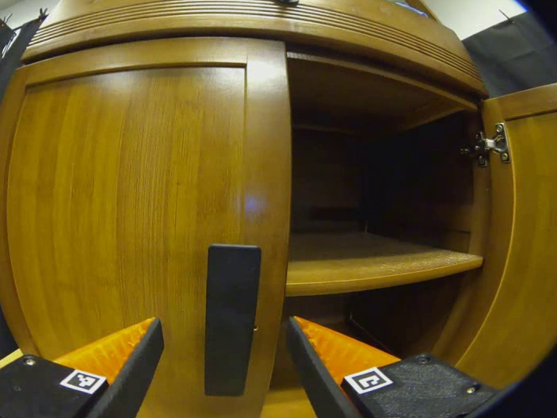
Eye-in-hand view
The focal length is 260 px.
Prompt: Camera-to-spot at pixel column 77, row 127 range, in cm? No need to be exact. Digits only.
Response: 14

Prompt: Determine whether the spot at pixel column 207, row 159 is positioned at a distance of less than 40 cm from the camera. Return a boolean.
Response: True

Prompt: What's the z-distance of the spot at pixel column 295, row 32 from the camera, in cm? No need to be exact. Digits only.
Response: 17

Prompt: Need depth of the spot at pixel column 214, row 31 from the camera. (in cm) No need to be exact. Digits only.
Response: 16

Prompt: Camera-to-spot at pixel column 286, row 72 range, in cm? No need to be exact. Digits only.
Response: 17

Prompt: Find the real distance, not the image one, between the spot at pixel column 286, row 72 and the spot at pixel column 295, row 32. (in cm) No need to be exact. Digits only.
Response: 5

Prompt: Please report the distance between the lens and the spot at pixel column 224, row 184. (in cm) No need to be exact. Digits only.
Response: 17

